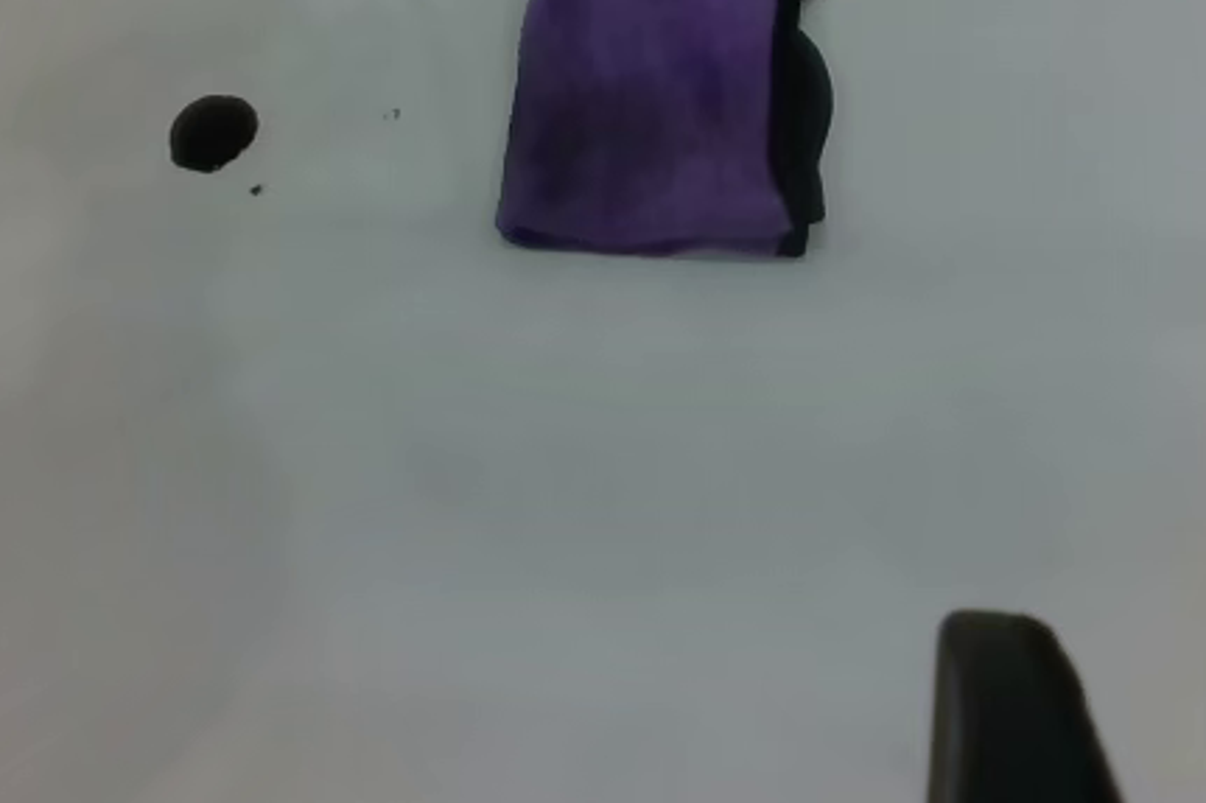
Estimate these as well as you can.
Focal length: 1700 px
Two boxes are each made to snugly fit one item, the purple rag or the stain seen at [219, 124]. Which box is made for the purple rag, the smaller box or the bigger box?

the bigger box

If you're looking at the purple rag in the image and want to look at the stain next, which way do you shift your gaze, right or left?

left

To photograph it on a seamless paper sweep, which of the stain or the purple rag would need the longer sheet?

the purple rag

Splitting the image down the middle, would the right piece hold more or less of the stain than the left piece?

less

